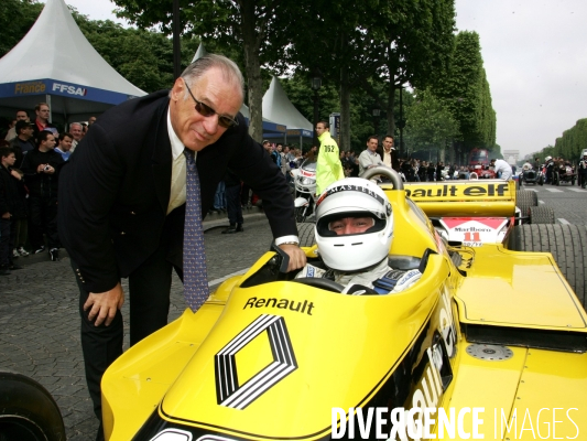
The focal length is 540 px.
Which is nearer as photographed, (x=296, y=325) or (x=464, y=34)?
(x=296, y=325)

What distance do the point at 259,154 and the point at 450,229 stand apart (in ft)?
11.2

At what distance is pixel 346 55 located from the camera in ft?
75.7

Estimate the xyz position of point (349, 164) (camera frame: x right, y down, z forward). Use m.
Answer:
(1.72, -1.70, 16.49)

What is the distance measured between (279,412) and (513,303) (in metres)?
1.73

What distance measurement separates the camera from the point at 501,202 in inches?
219

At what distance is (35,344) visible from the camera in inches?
153

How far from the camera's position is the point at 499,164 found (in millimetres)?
10923

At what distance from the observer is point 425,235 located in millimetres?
3265

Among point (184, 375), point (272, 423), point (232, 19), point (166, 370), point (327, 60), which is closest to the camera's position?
point (272, 423)

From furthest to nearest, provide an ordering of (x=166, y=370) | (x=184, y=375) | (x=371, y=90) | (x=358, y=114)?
(x=358, y=114)
(x=371, y=90)
(x=166, y=370)
(x=184, y=375)

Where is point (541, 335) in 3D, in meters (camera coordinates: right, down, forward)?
(1.15, 0.54, 2.52)

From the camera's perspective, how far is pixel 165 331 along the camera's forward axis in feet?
7.92

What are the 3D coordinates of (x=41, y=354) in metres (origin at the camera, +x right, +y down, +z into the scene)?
(-1.74, 0.92, 3.69)

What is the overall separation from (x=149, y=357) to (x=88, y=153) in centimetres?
86

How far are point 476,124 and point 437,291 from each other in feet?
203

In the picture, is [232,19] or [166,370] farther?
[232,19]

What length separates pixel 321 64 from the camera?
23.4 meters

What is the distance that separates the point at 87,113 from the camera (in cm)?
1225

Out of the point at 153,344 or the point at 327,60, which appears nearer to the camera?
the point at 153,344

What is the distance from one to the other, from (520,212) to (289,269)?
461 cm

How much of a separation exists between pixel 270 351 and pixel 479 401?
0.92 meters

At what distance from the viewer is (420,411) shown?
1.79 meters
